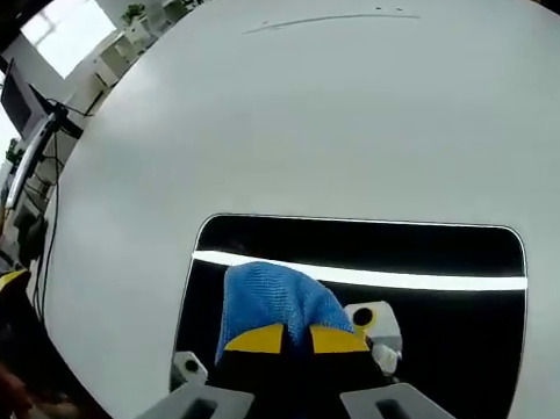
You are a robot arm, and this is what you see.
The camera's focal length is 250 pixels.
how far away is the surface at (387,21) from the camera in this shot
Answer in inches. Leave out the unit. 10.3
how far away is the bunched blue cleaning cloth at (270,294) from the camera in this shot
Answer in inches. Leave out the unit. 4.3
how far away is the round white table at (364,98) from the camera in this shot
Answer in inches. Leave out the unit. 7.8
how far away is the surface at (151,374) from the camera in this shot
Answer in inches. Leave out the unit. 5.7
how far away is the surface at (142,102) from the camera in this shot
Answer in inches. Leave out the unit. 13.9
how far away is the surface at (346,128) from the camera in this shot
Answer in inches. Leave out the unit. 7.4
